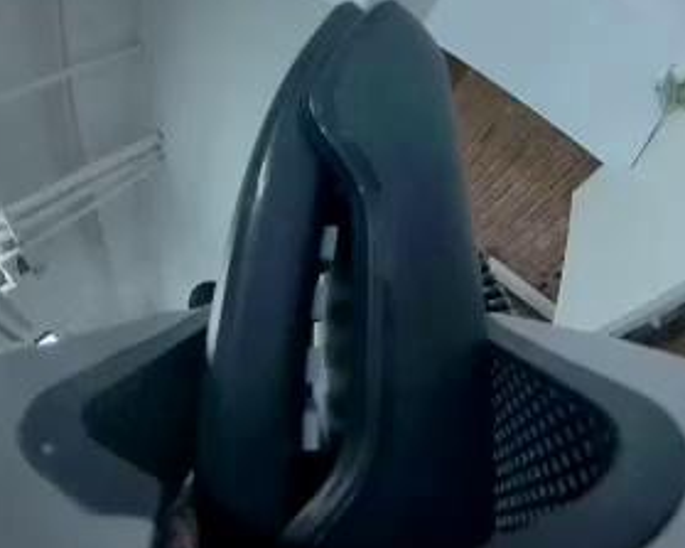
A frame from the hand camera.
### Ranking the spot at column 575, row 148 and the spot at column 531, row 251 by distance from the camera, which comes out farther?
spot at column 531, row 251

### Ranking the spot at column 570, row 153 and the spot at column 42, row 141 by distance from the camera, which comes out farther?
spot at column 42, row 141

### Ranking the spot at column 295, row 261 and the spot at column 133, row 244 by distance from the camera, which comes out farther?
spot at column 133, row 244

